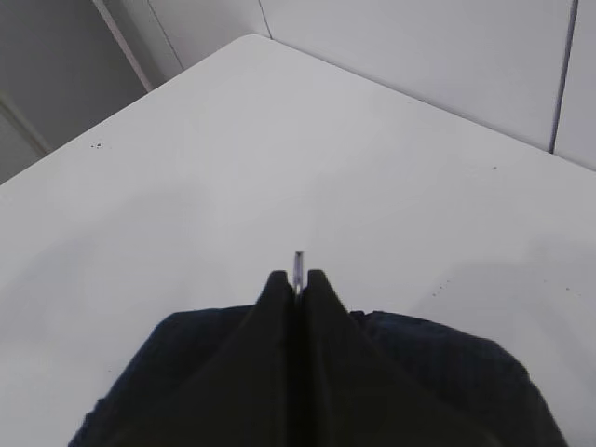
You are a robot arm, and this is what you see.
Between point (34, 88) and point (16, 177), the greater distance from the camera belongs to point (34, 88).
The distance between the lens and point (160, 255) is 43.0 cm.
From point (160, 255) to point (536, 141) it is 35.3 cm.
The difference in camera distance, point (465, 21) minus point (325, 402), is 31.4 cm.
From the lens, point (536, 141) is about 40.0 cm away.
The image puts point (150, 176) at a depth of 51.2 cm.
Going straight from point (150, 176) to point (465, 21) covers 35.2 cm.
